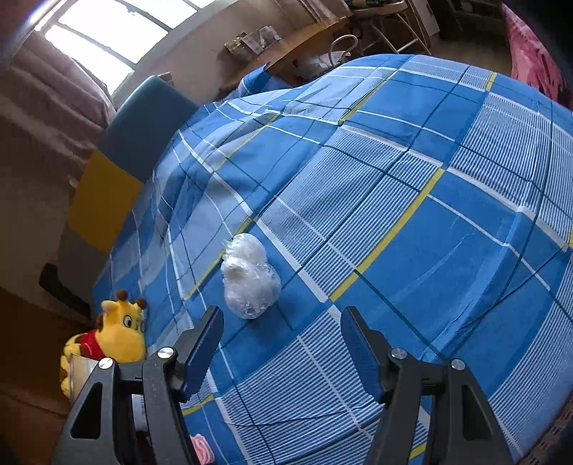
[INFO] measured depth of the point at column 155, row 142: 67 cm
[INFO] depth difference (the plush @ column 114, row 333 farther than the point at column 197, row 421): 8 cm
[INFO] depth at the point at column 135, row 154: 66 cm
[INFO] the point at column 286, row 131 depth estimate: 32 cm
